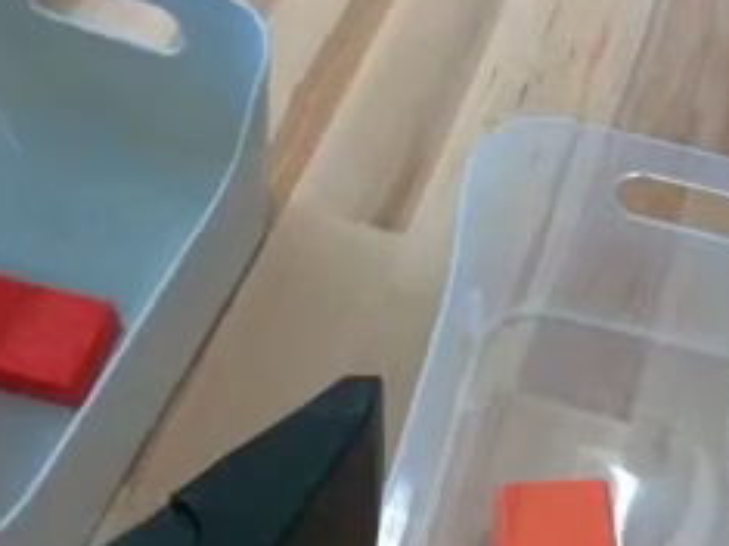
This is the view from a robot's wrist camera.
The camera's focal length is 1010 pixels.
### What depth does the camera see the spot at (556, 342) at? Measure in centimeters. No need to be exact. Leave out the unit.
32

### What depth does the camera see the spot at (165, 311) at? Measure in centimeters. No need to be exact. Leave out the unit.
28

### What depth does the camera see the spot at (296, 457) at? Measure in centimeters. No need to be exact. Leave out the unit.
8

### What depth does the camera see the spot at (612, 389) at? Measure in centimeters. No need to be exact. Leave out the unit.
31

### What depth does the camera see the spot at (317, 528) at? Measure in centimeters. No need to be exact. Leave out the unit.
8

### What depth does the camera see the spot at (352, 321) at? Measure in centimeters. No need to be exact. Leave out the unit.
33

